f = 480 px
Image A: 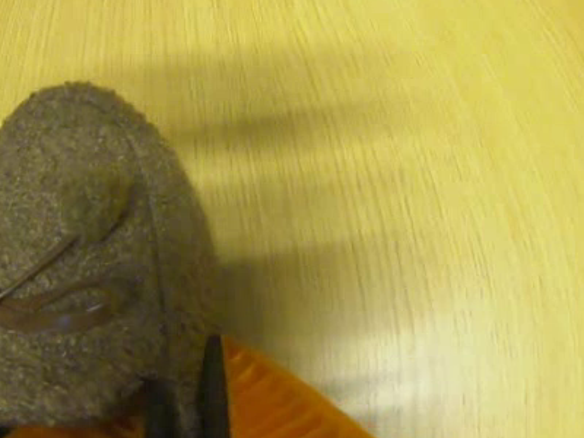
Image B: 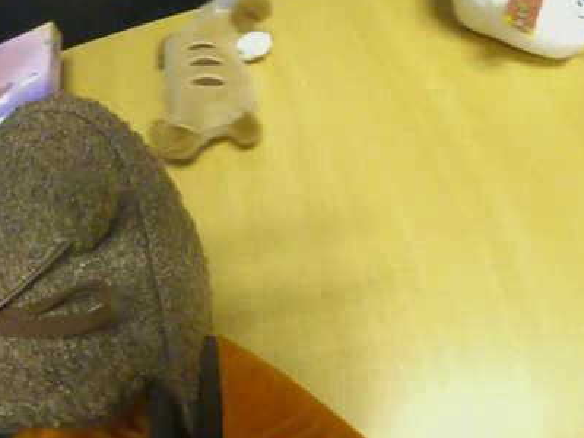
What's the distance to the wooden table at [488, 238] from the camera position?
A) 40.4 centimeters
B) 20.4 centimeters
A
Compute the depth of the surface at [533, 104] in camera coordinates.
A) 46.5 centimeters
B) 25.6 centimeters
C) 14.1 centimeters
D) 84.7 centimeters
A
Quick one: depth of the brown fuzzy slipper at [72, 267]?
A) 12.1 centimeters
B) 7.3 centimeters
A
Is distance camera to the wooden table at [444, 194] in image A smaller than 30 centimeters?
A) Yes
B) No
A
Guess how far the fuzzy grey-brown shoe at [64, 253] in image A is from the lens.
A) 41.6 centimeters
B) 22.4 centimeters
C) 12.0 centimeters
C
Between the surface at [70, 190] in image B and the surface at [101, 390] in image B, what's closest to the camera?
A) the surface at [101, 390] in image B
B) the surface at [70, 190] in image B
A
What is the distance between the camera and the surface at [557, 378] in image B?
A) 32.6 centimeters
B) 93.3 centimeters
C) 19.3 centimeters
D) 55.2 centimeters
A
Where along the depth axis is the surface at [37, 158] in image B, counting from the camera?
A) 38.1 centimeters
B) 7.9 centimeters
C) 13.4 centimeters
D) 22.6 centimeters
C
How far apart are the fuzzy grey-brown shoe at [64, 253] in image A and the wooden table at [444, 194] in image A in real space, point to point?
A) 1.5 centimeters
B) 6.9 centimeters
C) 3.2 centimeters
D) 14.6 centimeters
D
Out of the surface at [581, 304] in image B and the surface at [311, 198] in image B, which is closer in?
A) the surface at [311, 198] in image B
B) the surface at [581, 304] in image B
B
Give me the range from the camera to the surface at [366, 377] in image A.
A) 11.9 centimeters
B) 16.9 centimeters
B
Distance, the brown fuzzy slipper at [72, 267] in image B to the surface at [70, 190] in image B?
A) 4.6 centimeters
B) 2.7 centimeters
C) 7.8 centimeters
B
